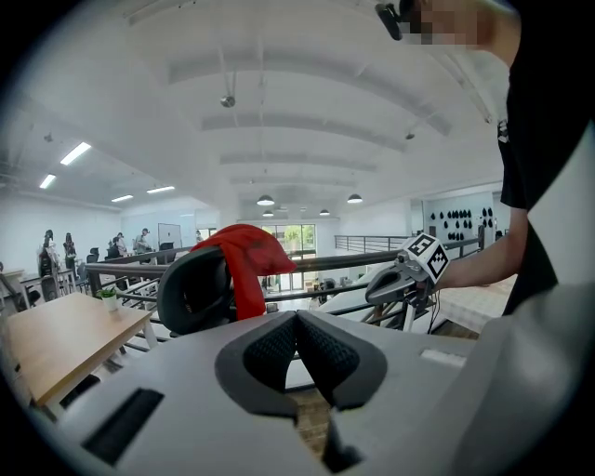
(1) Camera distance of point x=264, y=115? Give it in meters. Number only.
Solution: 2.52
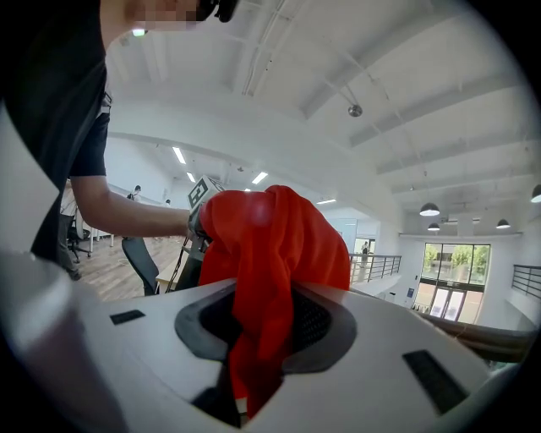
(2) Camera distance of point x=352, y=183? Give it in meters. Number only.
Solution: 2.97
